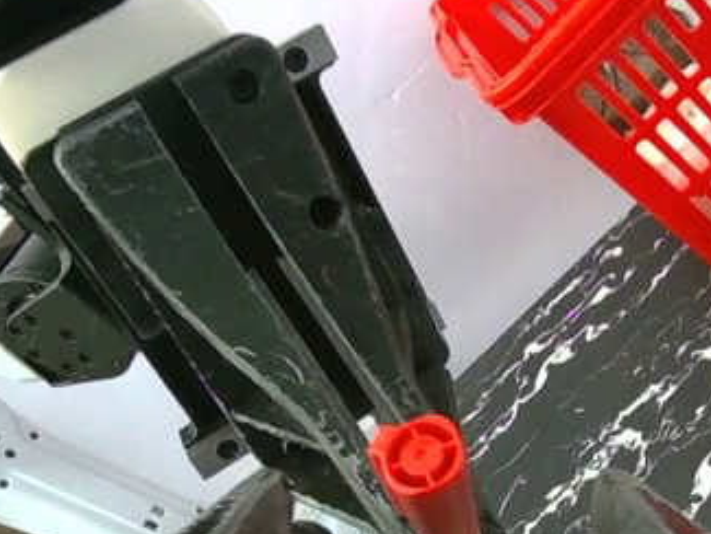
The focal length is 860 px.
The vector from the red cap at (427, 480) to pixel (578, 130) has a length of 38.0 cm.
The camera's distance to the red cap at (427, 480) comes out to 11.2 cm.
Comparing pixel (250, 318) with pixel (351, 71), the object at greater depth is pixel (351, 71).
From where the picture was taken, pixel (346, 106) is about 75.1 cm away.
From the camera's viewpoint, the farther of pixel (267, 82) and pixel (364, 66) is pixel (364, 66).
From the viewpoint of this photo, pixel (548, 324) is 74.3 cm away.
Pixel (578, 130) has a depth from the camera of 46.0 cm.
